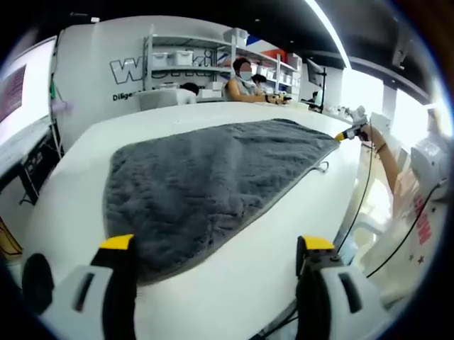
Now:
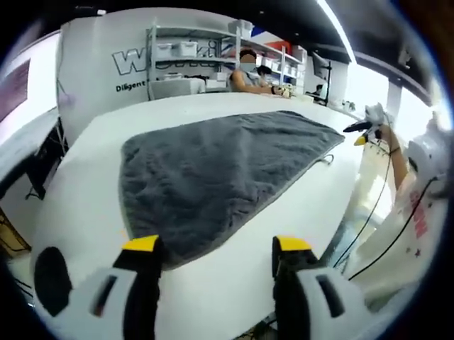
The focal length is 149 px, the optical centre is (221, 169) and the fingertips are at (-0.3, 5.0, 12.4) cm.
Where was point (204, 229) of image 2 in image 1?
[182, 246]
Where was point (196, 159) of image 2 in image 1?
[183, 170]
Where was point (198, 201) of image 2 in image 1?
[180, 216]
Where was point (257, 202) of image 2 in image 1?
[242, 218]
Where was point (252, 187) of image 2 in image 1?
[238, 201]
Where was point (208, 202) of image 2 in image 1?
[190, 217]
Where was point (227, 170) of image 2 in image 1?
[212, 183]
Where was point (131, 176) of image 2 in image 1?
[115, 188]
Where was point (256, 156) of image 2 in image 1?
[245, 167]
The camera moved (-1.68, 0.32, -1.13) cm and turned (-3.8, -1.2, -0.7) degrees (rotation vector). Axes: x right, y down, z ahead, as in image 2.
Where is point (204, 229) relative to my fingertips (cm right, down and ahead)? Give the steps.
Same point in image 1: (182, 246)
Lens distortion: too large to triangulate
Estimated depth: about 13.4 cm
Right of the camera: about -1.6 cm
Down from the camera: about 5.8 cm
From the fingertips = (right, down, depth) - fingertips = (-1.6, 5.8, 13.4) - (-0.3, 5.0, 12.4) = (-1.3, 0.8, 1.0) cm
Is that point where the fingertips would close? maybe
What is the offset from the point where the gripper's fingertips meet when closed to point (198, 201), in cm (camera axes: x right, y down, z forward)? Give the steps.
Same point in image 1: (180, 216)
Lens distortion: too large to triangulate
Estimated depth: about 16.4 cm
Right of the camera = (x - centre x) * depth / focal length = (198 - 221) * 16.4 / 149 = -2.5 cm
Down from the camera = (y - centre y) * depth / focal length = (201 - 169) * 16.4 / 149 = 3.5 cm
From the fingertips = (right, down, depth) - fingertips = (-2.5, 3.5, 16.4) - (-0.3, 5.0, 12.4) = (-2.2, -1.5, 4.0) cm
Is that point where the fingertips would close? no
